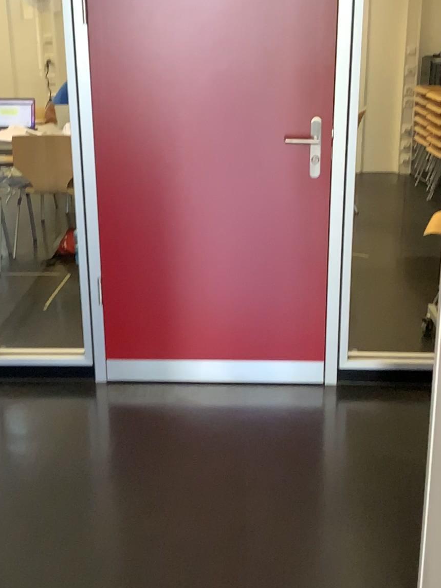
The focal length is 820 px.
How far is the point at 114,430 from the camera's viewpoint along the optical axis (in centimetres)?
317

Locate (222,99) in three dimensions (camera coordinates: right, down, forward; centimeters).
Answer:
(1, -75, 312)

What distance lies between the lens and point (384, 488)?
9.16ft

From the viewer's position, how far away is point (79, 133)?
319cm

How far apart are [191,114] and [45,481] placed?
1459mm

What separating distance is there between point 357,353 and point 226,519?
134 centimetres

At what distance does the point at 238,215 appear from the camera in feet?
10.7

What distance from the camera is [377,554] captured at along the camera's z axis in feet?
8.14

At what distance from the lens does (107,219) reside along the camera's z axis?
3292 millimetres

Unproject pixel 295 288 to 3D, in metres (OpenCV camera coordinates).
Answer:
(0.31, -0.02, 3.37)

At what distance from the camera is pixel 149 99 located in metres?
3.13

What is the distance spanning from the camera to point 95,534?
2.55 metres

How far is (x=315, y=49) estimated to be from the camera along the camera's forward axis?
9.98ft

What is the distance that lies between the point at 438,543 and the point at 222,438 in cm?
142

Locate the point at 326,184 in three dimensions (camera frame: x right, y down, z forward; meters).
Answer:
(0.41, -0.43, 3.21)
